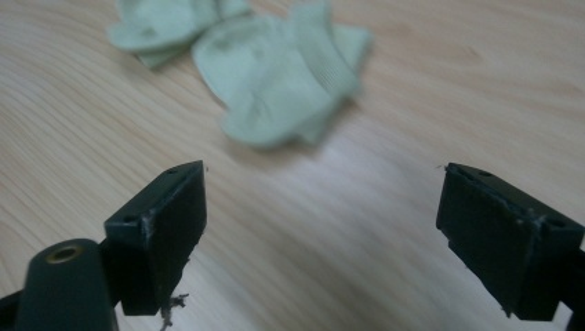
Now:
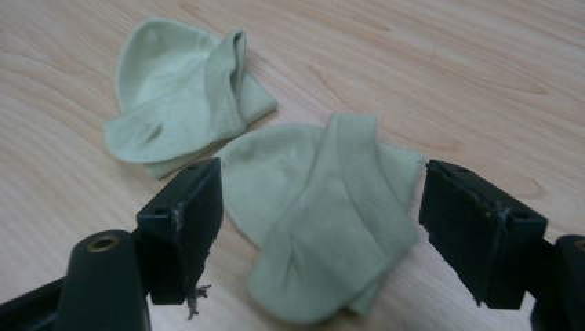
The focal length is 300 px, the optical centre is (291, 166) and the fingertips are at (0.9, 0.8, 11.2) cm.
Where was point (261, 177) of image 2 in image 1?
[235, 61]
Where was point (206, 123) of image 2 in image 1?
[188, 19]
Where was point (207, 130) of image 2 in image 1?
[189, 23]
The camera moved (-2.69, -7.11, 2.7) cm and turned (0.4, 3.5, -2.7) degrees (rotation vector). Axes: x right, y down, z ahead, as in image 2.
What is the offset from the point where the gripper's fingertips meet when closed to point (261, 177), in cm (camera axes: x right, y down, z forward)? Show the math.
Same point in image 1: (235, 61)
Lens distortion: small
Corrected for the turn = (235, 61) rotated by (-0.4, -3.5, 2.7) degrees = (221, 59)
Parallax in y = 59 - 177 = -118 px
Pixels from centre = 59 - 166 = -107 px
Depth = (focal length × move down - pixels from centre × move ahead) / parallax = (300 × (-7.11) - (-107) × 2.7) / (-118) = (-2133 - (-288.9)) / (-118) = -1844.1 / (-118) = 15.6 cm
Right of the camera = (x - centre x) × depth / focal length = (261 - 291) × 15.6 / 300 = -1.6 cm
Down from the camera = (y - centre y) × depth / focal length = (177 - 166) × 15.6 / 300 = 0.6 cm
Offset = (right, down, depth) - fingertips = (-1.6, 0.6, 15.6) - (0.9, 0.8, 11.2) = (-2.5, -0.2, 4.4) cm
If I closed now, would that point be between the fingertips? no
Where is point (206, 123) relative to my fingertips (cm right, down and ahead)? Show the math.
Same point in image 1: (188, 19)
Lens distortion: small
Corrected for the turn = (188, 19) rotated by (-0.4, -3.5, 2.7) degrees = (175, 13)
Parallax in y = 13 - 123 = -110 px
Pixels from centre = 13 - 166 = -153 px
Depth = (focal length × move down - pixels from centre × move ahead) / parallax = (300 × (-7.11) - (-153) × 2.7) / (-110) = (-2133 - (-413.1)) / (-110) = -1719.9 / (-110) = 15.6 cm
Right of the camera = (x - centre x) × depth / focal length = (206 - 291) × 15.6 / 300 = -4.4 cm
Down from the camera = (y - centre y) × depth / focal length = (123 - 166) × 15.6 / 300 = -2.2 cm
Offset = (right, down, depth) - fingertips = (-4.4, -2.2, 15.6) - (0.9, 0.8, 11.2) = (-5.3, -3.0, 4.4) cm
If I closed now, would that point be between the fingertips? no
